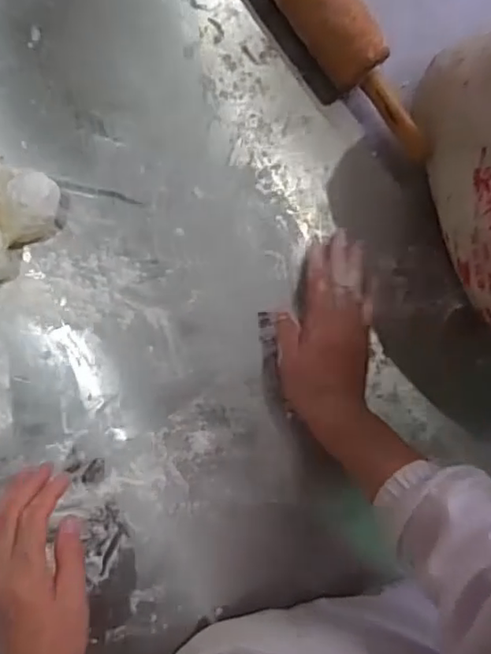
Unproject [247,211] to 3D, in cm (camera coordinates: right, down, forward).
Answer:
(-0.2, -10.4, 56.6)

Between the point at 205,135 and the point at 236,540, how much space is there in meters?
0.380

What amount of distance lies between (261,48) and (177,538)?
459 millimetres

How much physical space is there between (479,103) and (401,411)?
0.906 ft

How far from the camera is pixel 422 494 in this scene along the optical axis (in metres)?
0.444

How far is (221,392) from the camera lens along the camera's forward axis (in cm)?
56.6

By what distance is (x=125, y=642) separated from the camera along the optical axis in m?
0.545

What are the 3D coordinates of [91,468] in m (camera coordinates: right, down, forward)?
(-0.146, 0.134, 0.540)

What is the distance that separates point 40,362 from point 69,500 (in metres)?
0.132

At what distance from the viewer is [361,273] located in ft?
1.888

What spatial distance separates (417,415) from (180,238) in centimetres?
28.7

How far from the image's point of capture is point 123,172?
1.784 feet

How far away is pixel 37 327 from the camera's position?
0.527 m

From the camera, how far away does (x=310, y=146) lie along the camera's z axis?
0.578 metres

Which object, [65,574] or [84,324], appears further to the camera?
[84,324]

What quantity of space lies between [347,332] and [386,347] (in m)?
0.065

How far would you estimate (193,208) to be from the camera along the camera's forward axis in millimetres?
555

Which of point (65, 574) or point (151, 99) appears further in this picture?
point (151, 99)

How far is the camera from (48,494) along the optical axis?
425 mm

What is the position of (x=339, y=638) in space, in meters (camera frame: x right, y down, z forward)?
(0.072, 0.244, 0.459)
